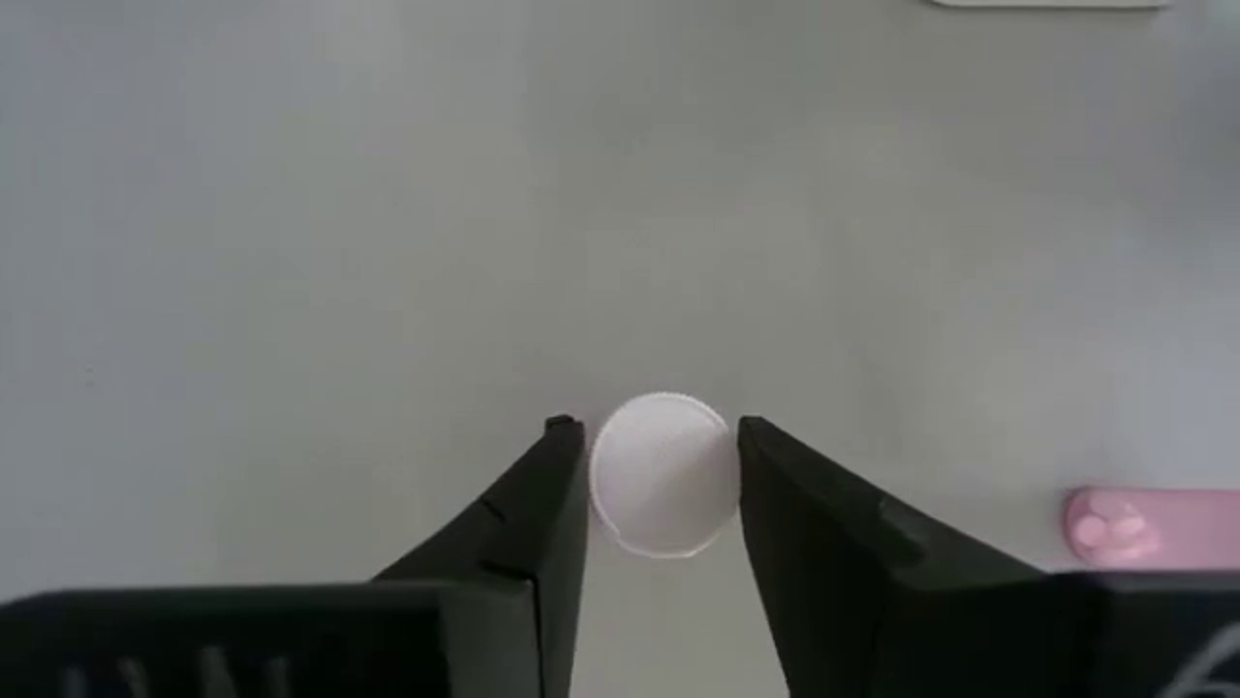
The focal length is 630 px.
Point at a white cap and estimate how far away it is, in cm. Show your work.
Position in the image: (665, 462)
Endpoints: (664, 394), (664, 557)
Apparent span = 557 − 394 = 163 px
Physical span ≈ 2.5 cm
Depth = focal length × physical span ÷ apparent span = 630 × 2.5 ÷ 163 = 9.7 cm
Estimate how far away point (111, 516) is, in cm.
13.8
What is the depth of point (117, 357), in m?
0.145
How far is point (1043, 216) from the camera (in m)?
0.193
